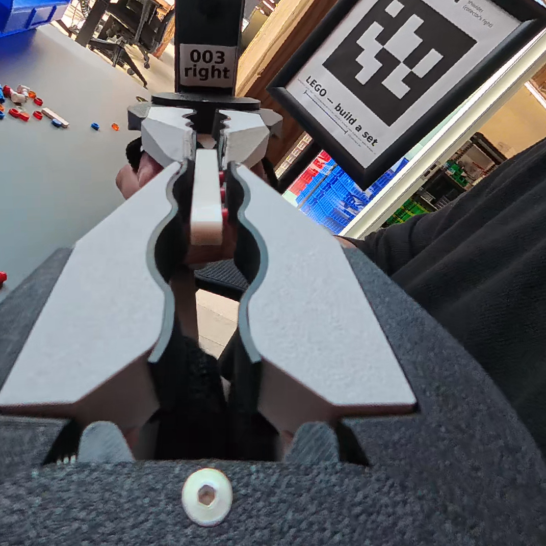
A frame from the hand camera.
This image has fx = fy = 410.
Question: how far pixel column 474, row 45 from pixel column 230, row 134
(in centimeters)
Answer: roughly 54.3 centimeters

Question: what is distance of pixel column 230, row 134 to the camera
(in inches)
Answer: roughly 6.6 inches

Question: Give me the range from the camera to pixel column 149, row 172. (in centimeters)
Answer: roughly 23.5 centimeters

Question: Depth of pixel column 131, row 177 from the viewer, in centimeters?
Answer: roughly 27.6 centimeters

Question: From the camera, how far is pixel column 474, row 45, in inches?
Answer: roughly 21.9 inches

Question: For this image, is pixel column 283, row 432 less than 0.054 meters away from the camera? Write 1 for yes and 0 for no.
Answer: 0

